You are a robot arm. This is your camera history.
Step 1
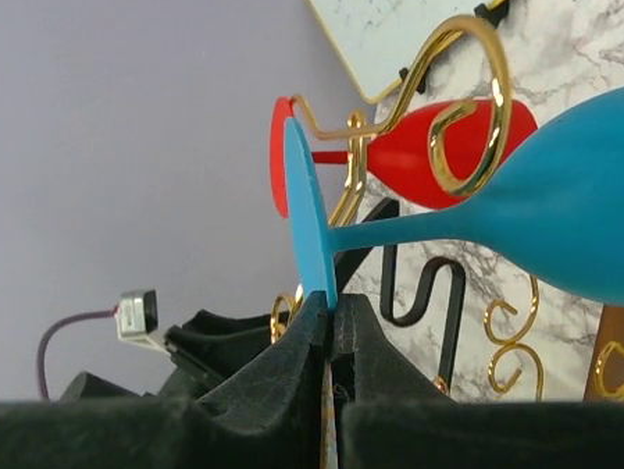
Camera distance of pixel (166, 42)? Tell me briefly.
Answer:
The depth at pixel (166, 42) is 73.8 cm.
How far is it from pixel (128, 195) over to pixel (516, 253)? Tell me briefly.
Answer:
The estimated distance from pixel (516, 253) to pixel (128, 195) is 68.5 cm.
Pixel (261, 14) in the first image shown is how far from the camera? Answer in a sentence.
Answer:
Pixel (261, 14) in the first image shown appears at a camera distance of 76.7 cm.
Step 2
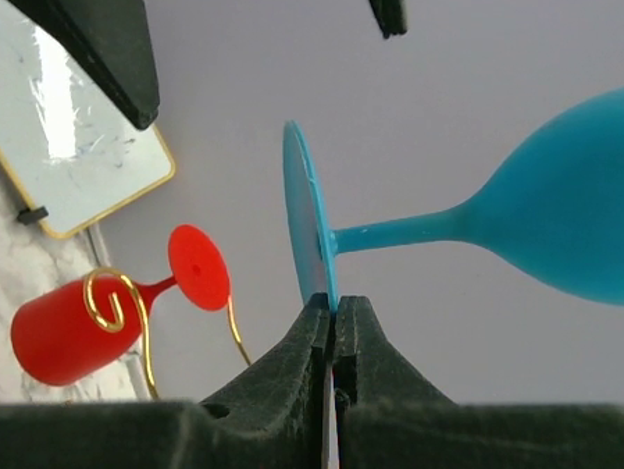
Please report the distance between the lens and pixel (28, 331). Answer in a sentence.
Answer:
As far as I can tell, pixel (28, 331) is 46.2 cm from the camera.
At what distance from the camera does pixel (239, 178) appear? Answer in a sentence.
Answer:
Seen from the camera, pixel (239, 178) lies at a depth of 80.1 cm.
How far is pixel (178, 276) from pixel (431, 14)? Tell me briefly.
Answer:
From pixel (178, 276) to pixel (431, 14) it is 52.2 cm.
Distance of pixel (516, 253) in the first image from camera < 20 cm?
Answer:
yes
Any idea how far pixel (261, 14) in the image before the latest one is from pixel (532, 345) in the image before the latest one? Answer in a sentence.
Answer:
A straight line from pixel (261, 14) in the image before the latest one to pixel (532, 345) in the image before the latest one would be 56.4 cm long.
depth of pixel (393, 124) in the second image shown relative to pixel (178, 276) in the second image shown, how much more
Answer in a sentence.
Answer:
Along the depth axis, pixel (393, 124) in the second image shown lies beyond pixel (178, 276) in the second image shown by 32.7 cm.
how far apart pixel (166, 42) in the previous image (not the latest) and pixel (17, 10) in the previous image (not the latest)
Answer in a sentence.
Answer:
The 3D distance between pixel (166, 42) in the previous image (not the latest) and pixel (17, 10) in the previous image (not the latest) comes to 16.9 cm.
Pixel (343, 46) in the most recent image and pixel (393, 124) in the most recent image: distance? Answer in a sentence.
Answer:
Pixel (343, 46) in the most recent image and pixel (393, 124) in the most recent image sit about 13.5 cm from each other.
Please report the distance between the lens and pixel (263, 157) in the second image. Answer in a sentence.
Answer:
The camera sees pixel (263, 157) in the second image at a depth of 79.4 cm.
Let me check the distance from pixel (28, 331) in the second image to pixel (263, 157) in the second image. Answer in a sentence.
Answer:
The estimated distance from pixel (263, 157) in the second image to pixel (28, 331) in the second image is 41.4 cm.
